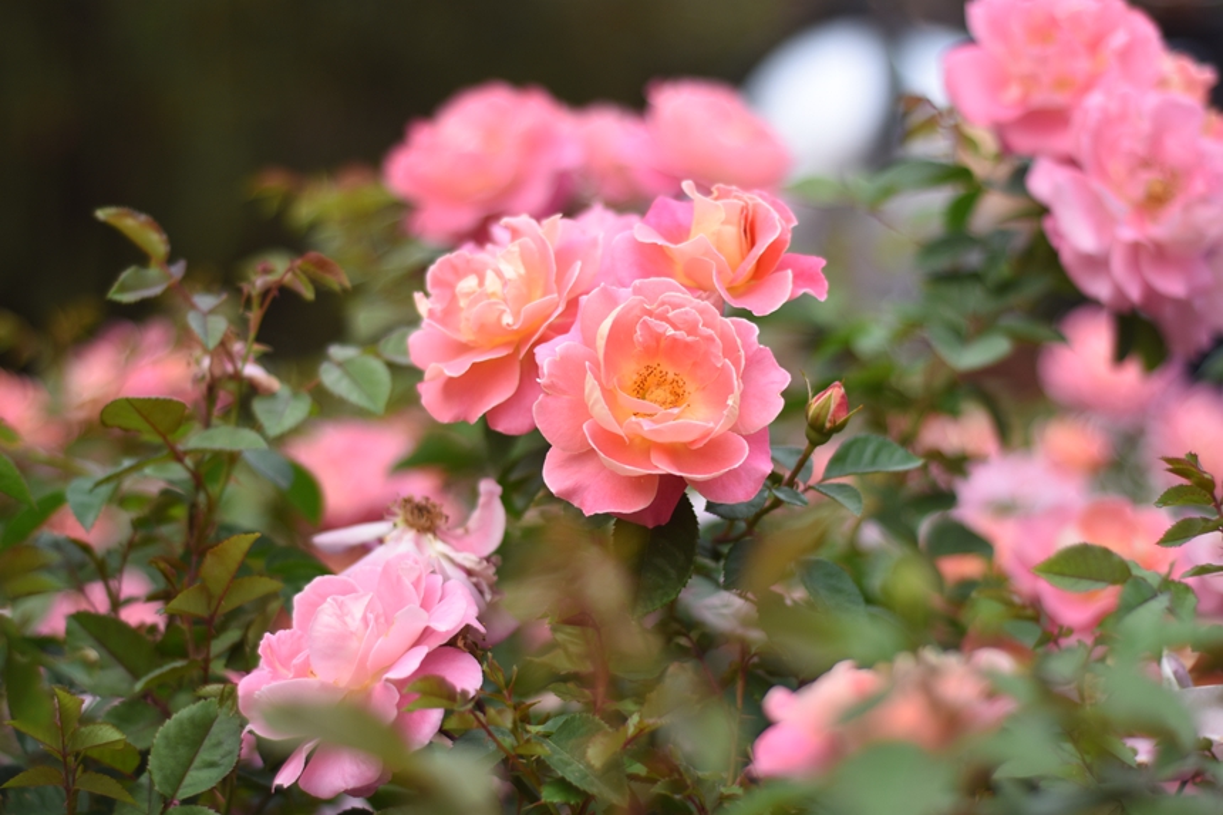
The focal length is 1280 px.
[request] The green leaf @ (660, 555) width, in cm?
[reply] 2.6 centimeters
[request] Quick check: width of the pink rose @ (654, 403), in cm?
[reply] 7.8 centimeters
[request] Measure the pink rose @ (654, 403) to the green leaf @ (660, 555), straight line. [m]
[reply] 0.048 meters
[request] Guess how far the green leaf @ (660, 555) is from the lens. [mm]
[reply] 405 millimeters
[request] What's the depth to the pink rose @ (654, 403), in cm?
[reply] 40.1 centimeters
